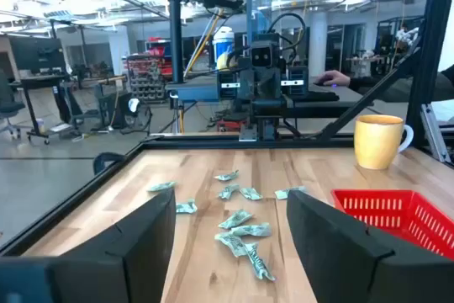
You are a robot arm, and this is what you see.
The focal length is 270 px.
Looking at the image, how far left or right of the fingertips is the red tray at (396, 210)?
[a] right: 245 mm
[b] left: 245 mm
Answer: [a] right: 245 mm
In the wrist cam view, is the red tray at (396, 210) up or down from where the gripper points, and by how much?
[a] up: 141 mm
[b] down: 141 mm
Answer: [b] down: 141 mm
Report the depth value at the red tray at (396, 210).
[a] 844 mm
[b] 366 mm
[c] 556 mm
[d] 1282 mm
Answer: [b] 366 mm
